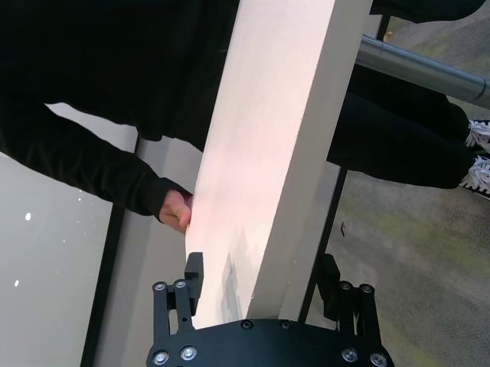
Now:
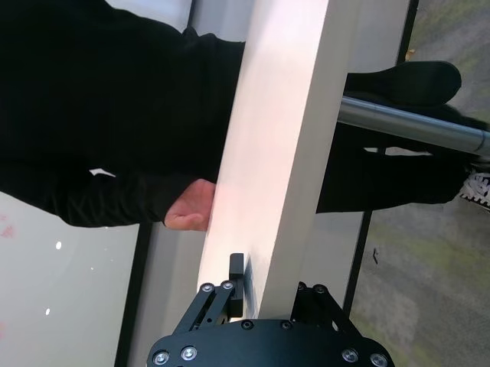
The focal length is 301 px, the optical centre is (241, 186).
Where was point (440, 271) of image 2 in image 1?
[398, 241]
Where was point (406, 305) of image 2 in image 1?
[367, 272]
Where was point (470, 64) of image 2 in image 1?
[440, 49]
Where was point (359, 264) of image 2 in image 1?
[327, 237]
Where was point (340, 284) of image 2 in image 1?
[308, 255]
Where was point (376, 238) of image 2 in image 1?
[344, 212]
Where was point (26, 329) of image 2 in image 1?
out of view
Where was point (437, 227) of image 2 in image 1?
[399, 201]
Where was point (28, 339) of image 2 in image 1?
out of view
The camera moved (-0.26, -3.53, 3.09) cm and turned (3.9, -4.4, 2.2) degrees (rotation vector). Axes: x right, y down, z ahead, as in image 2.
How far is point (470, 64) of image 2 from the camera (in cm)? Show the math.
Match in image 1: (440, 49)
Lens distortion: small
Without the rotation = (440, 49) rotated by (-3.9, 4.4, -2.2) degrees = (463, 58)
Shift in x = 463 - 470 = -7 px, too small to triangulate
Estimated depth ≈ 103.9 cm
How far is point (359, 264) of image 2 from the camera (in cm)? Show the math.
Match in image 1: (327, 237)
Lens distortion: small
Without the rotation = (327, 237) rotated by (-3.9, 4.4, -2.2) degrees = (356, 256)
Shift in y = 256 - 264 = -8 px, too small to triangulate
Estimated depth ≈ 147.7 cm
